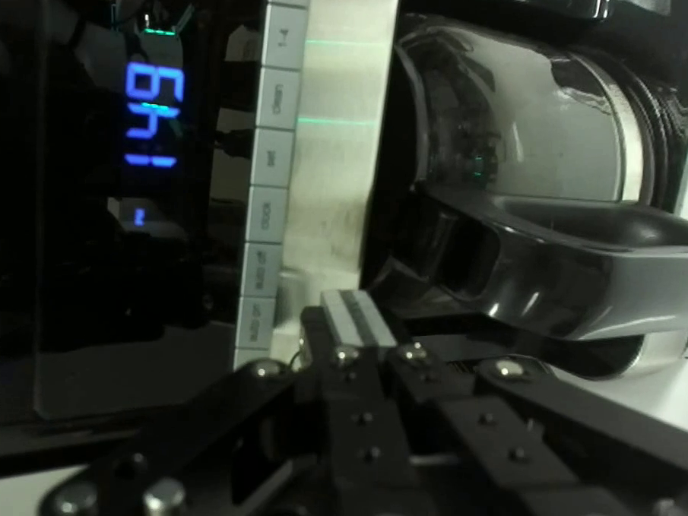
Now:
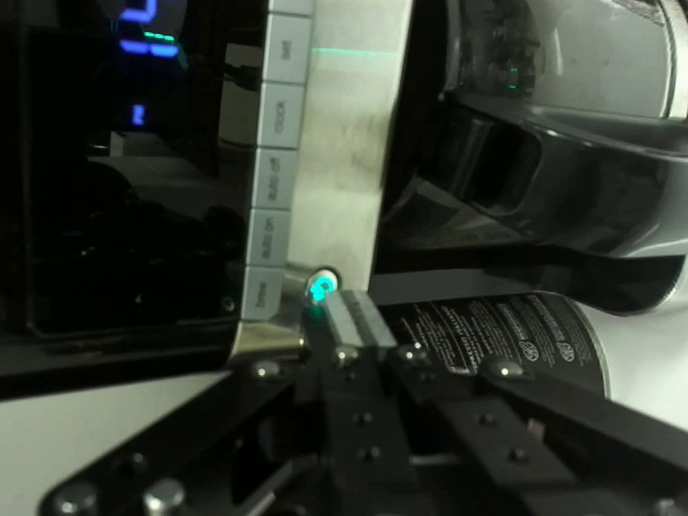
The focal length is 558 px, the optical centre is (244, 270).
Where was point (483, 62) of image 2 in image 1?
[450, 153]
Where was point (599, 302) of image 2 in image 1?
[571, 366]
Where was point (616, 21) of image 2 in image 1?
[569, 114]
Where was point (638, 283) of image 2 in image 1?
[607, 347]
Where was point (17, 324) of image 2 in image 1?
[24, 407]
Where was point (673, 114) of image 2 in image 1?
[625, 197]
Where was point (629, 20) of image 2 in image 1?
[580, 112]
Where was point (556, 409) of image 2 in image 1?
on the gripper
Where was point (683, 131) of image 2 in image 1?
[635, 214]
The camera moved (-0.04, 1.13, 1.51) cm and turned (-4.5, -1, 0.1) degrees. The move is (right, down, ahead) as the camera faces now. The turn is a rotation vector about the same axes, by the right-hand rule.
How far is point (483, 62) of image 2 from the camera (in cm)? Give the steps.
In image 1: (450, 153)
Lens distortion: small
Corrected for the turn = (450, 153) rotated by (4.5, 1, -0.1) degrees = (465, 105)
Disparity in y = 105 - 62 = 43 px
Pixels from centre = 105 - 270 = -165 px
Depth = (focal length * move down - pixels from centre * move ahead) / disparity = (558 * 1.13 - (-165) * 1.51) / 43 = (630.54 - (-249.15)) / 43 = 879.69 / 43 = 20.5 cm
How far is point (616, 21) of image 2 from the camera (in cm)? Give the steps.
In image 1: (569, 114)
Lens distortion: small
Corrected for the turn = (569, 114) rotated by (4.5, 1, -0.1) degrees = (591, 63)
Disparity in y = 63 - 21 = 42 px
Pixels from centre = 63 - 270 = -207 px
Depth = (focal length * move down - pixels from centre * move ahead) / disparity = (558 * 1.13 - (-207) * 1.51) / 42 = (630.54 - (-312.57)) / 42 = 943.11 / 42 = 22.5 cm
